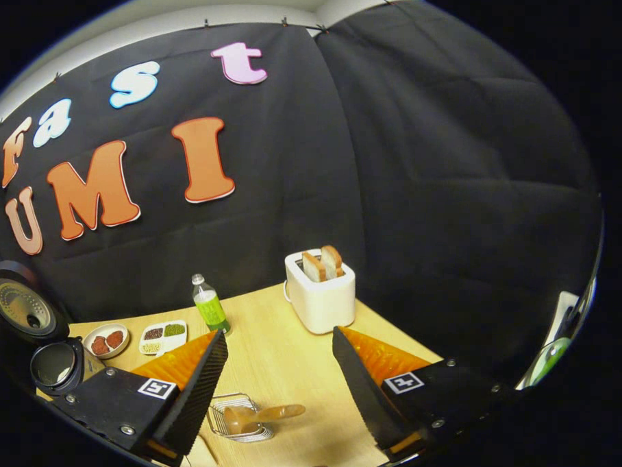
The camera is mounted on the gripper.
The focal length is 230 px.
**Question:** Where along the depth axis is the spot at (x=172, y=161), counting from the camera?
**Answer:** Approx. 56 centimetres.

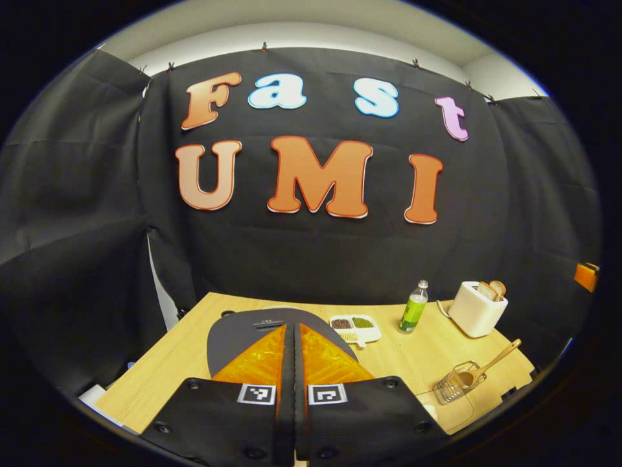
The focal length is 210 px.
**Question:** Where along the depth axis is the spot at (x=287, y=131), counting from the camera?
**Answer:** Approx. 68 centimetres.

